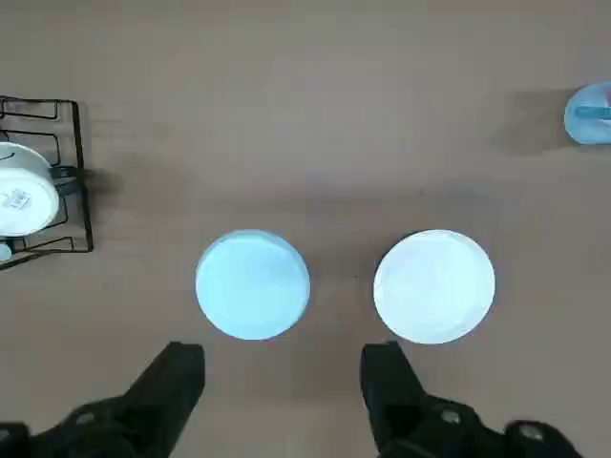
Checking: how far is the blue plate near [253, 284] from my camera right now? Reply in plain English.
Answer: Its depth is about 54.5cm.
What's the depth to the white plate near [435, 284]? Reply in plain English.
Answer: Estimated at 57.2cm.
Find the depth of the spot at pixel [312, 319]. Reply in plain English.
Answer: Somewhere near 60.0cm.
